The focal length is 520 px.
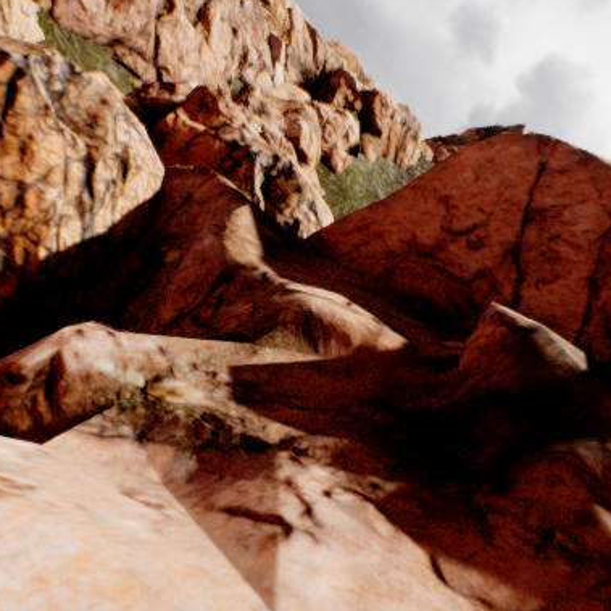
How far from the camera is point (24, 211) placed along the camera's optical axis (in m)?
17.5

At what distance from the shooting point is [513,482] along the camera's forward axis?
8.47m

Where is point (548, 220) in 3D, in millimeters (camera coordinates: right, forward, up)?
(10106, 21679, 3504)

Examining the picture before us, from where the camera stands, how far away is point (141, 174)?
21.9m

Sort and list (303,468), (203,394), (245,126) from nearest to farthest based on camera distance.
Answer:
(303,468), (203,394), (245,126)

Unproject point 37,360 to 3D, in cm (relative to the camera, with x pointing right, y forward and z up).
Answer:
(-511, 977, -106)

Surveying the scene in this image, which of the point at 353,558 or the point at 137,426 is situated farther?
the point at 137,426

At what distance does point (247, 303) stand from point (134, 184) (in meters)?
10.0

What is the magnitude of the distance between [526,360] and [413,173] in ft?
177

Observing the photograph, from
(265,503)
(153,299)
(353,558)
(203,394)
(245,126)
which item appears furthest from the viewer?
(245,126)

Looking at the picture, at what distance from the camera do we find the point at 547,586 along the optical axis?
6581 mm

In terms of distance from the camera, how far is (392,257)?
24167 millimetres

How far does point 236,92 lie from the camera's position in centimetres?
4242

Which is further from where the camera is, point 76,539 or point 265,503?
point 265,503

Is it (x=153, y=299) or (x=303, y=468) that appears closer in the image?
(x=303, y=468)

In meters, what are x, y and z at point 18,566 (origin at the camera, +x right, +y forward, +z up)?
(-2.29, 4.01, -2.09)

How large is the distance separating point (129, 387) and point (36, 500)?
191 inches

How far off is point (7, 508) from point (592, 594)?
6.93 m

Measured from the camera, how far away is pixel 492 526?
7654 mm

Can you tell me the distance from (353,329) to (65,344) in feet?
23.0

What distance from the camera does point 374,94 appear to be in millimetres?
54881

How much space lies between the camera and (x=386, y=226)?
24.7m

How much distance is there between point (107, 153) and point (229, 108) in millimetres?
11010
